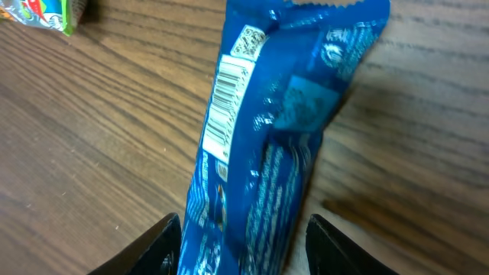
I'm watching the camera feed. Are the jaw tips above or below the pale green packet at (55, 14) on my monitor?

below

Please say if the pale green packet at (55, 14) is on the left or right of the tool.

left

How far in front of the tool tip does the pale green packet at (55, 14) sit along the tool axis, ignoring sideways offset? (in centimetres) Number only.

8.3

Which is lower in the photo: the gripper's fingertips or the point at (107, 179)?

the gripper's fingertips

